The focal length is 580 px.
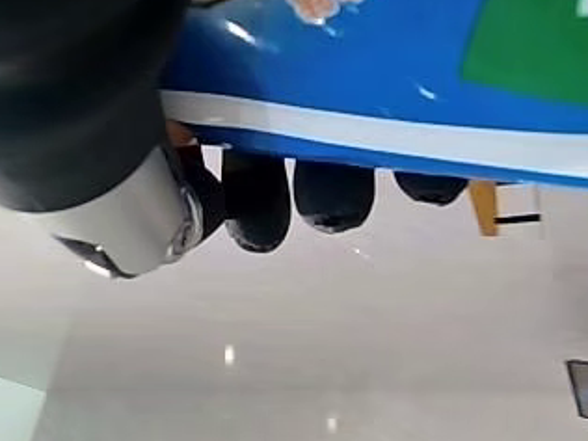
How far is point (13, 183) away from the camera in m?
0.087

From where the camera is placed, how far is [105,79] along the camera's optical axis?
73 mm

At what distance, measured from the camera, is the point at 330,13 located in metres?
0.104

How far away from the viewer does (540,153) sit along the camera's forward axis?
0.095m

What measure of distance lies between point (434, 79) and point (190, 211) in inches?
2.24

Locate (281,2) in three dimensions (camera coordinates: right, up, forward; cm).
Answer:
(-0.2, 3.7, 9.8)

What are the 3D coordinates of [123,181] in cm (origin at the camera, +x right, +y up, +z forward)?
(-3.0, 0.7, 10.2)

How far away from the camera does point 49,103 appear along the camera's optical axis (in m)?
0.071

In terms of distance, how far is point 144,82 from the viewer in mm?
79

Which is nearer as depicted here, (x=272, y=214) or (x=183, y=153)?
(x=183, y=153)

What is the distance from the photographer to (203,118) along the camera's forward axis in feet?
0.363

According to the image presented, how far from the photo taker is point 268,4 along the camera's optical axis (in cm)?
9.8

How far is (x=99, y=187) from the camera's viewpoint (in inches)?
3.88

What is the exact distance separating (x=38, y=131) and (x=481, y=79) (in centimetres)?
6.8

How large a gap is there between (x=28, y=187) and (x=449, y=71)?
72 millimetres

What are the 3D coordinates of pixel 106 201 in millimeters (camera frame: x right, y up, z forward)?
(-33, 3, 103)

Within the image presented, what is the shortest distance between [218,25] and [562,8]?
5.5cm
